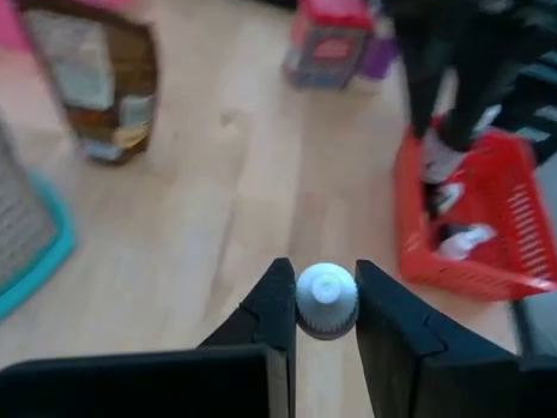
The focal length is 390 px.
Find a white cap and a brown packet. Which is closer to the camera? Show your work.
White cap: pixel (327, 290), depth ~ 8.6 cm
Brown packet: pixel (92, 46), depth ~ 23.2 cm
Comparison: 8.6 < 23.2
Closer to the camera: white cap
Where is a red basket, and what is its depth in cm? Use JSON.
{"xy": [524, 252], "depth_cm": 30.1}
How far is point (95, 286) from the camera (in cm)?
23.9
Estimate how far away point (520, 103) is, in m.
0.545
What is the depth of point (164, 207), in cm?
28.3
